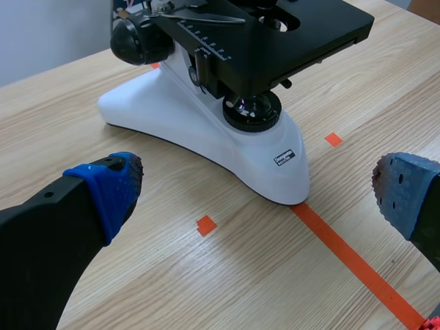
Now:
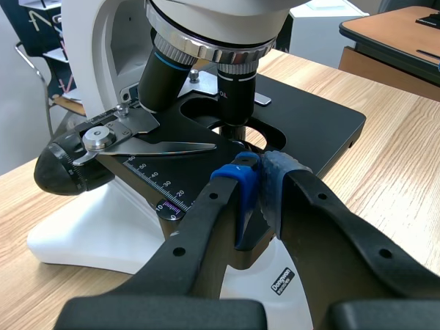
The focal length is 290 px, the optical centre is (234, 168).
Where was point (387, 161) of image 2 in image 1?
[415, 98]
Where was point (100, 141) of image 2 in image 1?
[163, 5]
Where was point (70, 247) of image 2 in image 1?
[128, 111]
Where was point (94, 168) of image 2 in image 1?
[154, 43]
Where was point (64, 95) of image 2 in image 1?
[127, 9]
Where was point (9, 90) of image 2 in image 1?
out of view
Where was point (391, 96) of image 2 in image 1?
out of view
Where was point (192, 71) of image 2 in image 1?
out of view
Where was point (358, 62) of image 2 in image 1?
[430, 5]
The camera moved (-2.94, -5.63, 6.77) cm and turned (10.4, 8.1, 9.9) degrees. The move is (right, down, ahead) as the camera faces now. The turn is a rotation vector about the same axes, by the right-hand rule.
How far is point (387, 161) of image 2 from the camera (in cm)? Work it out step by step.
Same point in image 1: (415, 98)
Lens distortion: small
With the camera's turn undone = (415, 98) rotated by (-10.4, -8.1, -9.9) degrees = (349, 131)
Shift in x = 349 − 387 = -38 px
Pixels from centre = 349 − 234 = 115 px
Depth = (focal length × move right − pixels from centre × move ahead) ÷ shift = (290 × (-2.94) − 115 × 6.77) ÷ (-38) = (-852.6 − 778.55) ÷ (-38) = -1631.15 ÷ (-38) = 42.9 cm
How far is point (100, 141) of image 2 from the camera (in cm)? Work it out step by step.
Same point in image 1: (163, 5)
Lens distortion: small
With the camera's turn undone = (163, 5) rotated by (-10.4, -8.1, -9.9) degrees = (103, 79)
Shift in y = 79 − 141 = -62 px
Pixels from centre = 79 − 168 = -89 px
Depth = (focal length × move down − pixels from centre × move ahead) ÷ shift = (290 × (-5.63) − (-89) × 6.77) ÷ (-62) = (-1632.7 − (-602.53)) ÷ (-62) = -1030.17 ÷ (-62) = 16.6 cm
